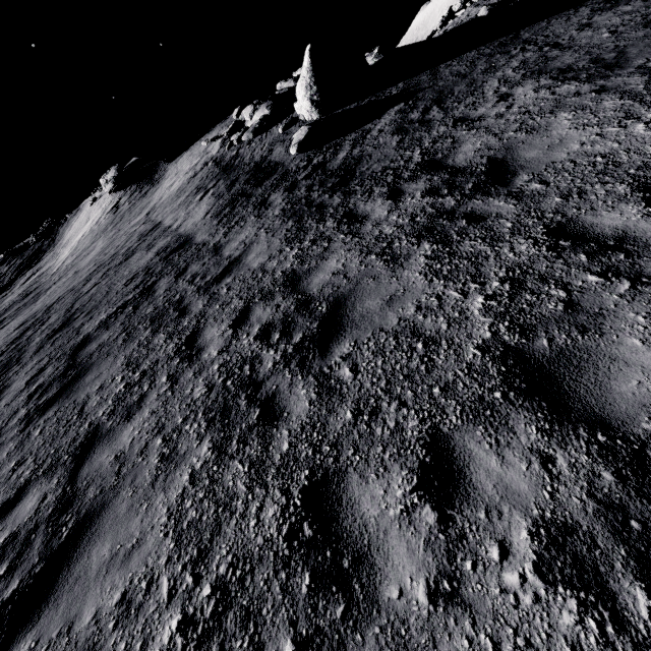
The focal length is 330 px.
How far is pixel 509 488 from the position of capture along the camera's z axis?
7.56 ft

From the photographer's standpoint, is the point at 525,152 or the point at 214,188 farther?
the point at 214,188

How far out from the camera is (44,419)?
19.7ft

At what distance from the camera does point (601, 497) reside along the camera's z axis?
206 centimetres

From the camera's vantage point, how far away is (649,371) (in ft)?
8.13

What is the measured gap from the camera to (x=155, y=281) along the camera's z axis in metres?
9.22

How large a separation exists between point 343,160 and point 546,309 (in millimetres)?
8203

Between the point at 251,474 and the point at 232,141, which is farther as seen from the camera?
the point at 232,141

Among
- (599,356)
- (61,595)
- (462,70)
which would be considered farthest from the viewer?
(462,70)

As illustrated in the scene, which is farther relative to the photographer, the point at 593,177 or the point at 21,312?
the point at 21,312

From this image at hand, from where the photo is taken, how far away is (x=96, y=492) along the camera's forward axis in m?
4.01

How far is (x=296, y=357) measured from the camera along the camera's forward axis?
4320 millimetres

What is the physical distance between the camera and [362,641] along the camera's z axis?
2039mm

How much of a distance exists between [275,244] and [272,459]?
5.37 m

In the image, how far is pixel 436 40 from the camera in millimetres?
13812

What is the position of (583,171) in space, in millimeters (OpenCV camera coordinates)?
(3720, -2223, 4695)

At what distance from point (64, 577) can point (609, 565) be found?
465 centimetres

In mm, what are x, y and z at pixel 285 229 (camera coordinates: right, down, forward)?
(-979, -2342, 7930)

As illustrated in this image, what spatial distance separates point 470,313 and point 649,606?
8.24 feet

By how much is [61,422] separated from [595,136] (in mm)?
10032

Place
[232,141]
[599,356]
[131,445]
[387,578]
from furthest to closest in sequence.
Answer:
[232,141]
[131,445]
[599,356]
[387,578]

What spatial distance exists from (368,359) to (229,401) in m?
1.90

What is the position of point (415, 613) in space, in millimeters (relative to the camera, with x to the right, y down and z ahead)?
(562, 1800, 2031)
